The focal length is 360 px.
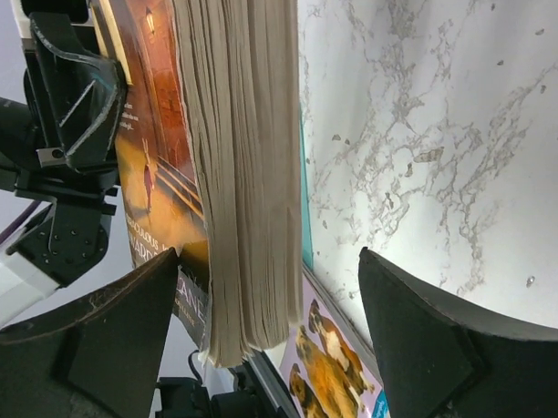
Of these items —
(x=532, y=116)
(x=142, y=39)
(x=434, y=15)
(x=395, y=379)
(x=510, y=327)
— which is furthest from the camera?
(x=434, y=15)

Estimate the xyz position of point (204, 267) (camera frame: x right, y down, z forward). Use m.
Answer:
(-0.026, 0.020, 0.124)

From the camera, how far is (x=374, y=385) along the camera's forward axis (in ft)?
0.905

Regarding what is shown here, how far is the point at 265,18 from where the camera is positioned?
107 millimetres

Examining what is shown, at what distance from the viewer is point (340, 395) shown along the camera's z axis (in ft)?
1.060

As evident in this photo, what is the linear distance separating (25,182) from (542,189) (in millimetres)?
356

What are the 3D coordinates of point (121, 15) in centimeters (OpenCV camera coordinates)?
(-6.4, -7.9, 14.2)

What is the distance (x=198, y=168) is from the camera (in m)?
0.114

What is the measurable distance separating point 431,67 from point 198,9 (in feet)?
0.702

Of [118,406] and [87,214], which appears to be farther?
[87,214]

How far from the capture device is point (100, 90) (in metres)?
0.177

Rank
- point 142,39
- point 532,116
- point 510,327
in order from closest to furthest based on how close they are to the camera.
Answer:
point 510,327
point 142,39
point 532,116

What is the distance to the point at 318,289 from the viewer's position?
1.209 feet

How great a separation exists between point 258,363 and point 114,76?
0.461 meters

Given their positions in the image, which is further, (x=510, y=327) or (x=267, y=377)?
(x=267, y=377)

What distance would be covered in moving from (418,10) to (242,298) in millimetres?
266

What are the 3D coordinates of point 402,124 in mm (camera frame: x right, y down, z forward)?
(98, -68, 285)

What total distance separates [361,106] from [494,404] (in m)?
0.305

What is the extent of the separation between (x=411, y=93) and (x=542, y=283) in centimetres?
16.2

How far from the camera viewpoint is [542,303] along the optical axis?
186 mm

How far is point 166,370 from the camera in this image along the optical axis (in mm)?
780

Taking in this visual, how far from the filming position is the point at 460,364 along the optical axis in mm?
69

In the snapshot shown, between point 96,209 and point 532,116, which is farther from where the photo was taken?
point 96,209
